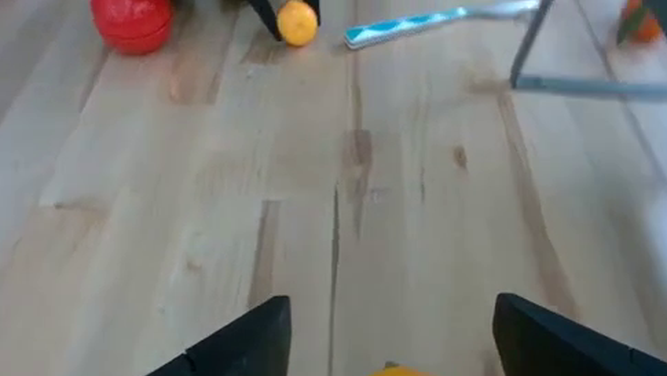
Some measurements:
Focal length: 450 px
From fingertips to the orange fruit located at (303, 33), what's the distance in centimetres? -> 29.8 cm
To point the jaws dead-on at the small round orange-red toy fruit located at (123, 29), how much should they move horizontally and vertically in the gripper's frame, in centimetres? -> 17.9 cm to the left, 8.6 cm up
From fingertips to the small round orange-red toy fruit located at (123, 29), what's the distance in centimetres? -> 31.9 cm
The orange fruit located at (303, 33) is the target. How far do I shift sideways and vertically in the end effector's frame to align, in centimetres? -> 5.5 cm to the left, 8.5 cm up
